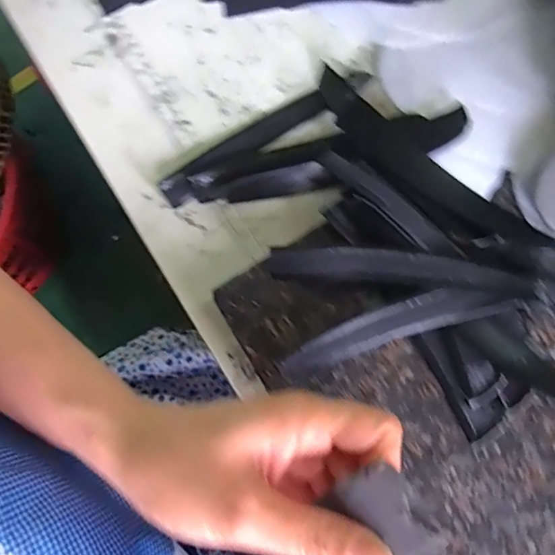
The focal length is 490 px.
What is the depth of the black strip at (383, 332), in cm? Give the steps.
Endpoints: (283, 372), (512, 299)
Physical size ≈ 14.1 cm
Size in pixels = √((512 − 283)² + (372 − 299)²) = 240 px
Depth = focal length × physical size / size in pixels = 490 × 14.1 / 240 = 28.8 cm
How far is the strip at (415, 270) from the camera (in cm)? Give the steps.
Endpoints: (265, 260), (532, 282)
Physical size ≈ 15.9 cm
Size in pixels = √((532 − 265)² + (282 − 260)²) = 268 px
Depth = focal length × physical size / size in pixels = 490 × 15.9 / 268 = 29.1 cm
